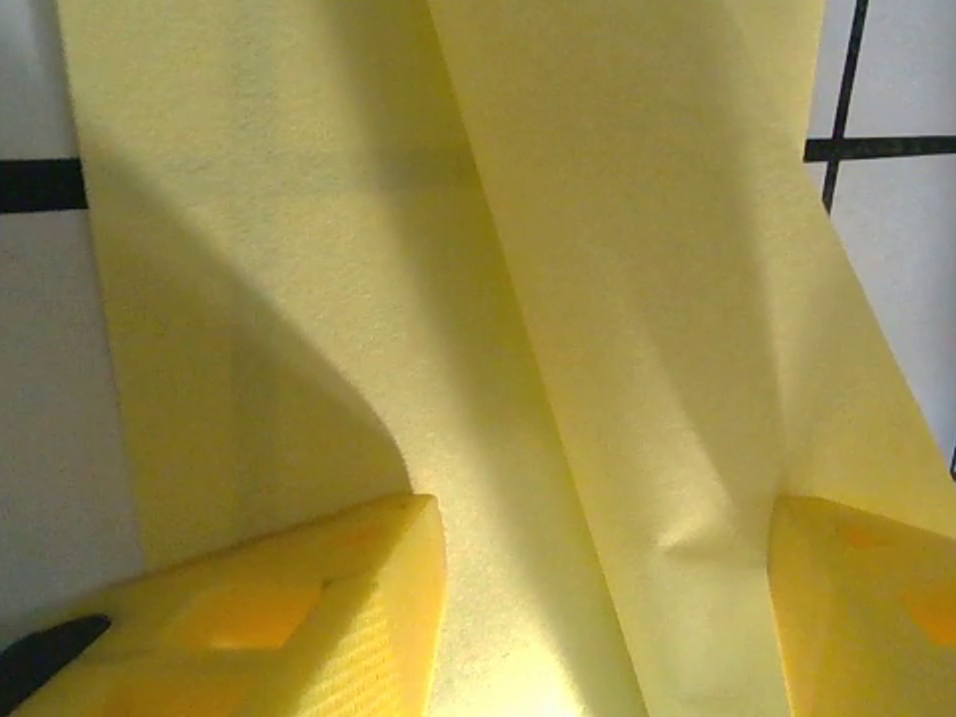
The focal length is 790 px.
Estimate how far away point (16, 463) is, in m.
0.06
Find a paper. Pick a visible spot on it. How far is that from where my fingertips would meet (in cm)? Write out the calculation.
Where the fingertips would meet: pixel (601, 532), depth ≈ 9.4 cm
Paper: pixel (299, 255), depth ≈ 7.4 cm
Ahead = object depth - fingertip depth = 7.4 - 9.4 = -2.0 cm
Right of the fingertips ≈ -2.9 cm
Down from the fingertips ≈ -3.3 cm
Total distance = √(ahead² + right² + down²) = √((-2.0)² + (-2.9)² + (-3.3)²) = 4.8 cm
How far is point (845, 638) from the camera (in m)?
0.07
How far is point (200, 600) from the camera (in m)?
0.07
